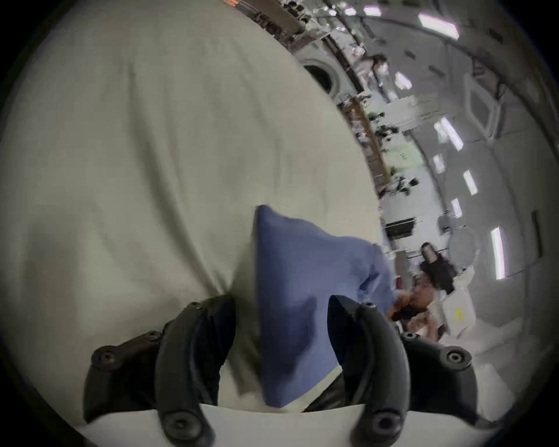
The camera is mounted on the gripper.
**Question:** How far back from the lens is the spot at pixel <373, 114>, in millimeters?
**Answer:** 4039 mm

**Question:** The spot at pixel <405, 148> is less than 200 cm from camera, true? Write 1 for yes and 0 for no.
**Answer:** 0

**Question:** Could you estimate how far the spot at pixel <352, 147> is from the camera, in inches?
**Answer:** 26.2 in

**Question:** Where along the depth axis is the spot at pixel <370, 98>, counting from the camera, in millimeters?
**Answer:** 4629 mm

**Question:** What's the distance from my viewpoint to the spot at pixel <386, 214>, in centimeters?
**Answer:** 435.6 cm

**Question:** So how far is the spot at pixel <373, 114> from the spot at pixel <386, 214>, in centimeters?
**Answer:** 326.1 cm

